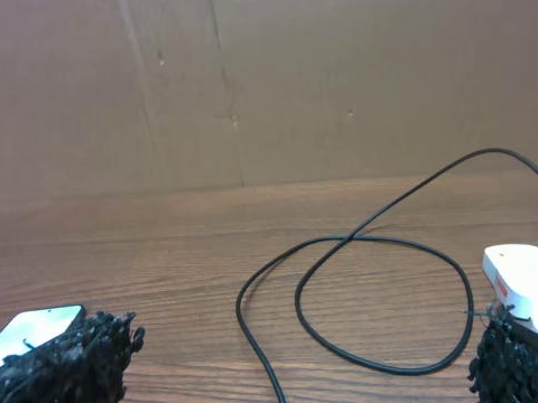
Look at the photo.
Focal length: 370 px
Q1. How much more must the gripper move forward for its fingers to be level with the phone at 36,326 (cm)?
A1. About 20.5 centimetres.

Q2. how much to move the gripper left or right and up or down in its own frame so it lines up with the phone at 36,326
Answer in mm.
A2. Left by 278 millimetres and down by 198 millimetres.

